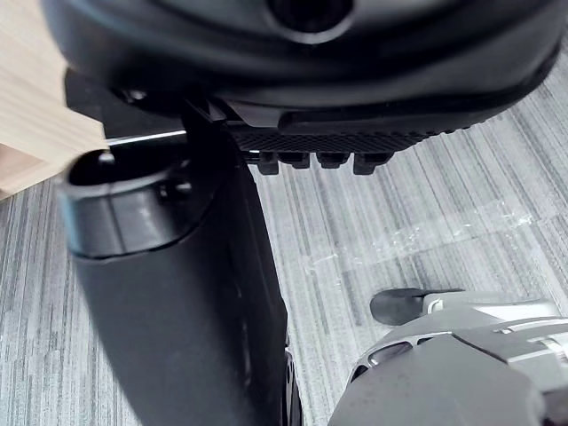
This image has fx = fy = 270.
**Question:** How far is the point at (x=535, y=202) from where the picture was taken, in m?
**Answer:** approximately 0.524 m

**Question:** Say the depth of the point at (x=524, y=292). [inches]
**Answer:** approximately 19.4 in

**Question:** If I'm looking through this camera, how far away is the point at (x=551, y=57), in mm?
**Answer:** approximately 53 mm

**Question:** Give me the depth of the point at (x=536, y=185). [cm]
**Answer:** approximately 53.2 cm

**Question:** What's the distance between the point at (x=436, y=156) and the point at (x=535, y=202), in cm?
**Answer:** approximately 20.7 cm

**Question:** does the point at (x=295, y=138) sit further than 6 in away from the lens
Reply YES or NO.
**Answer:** NO

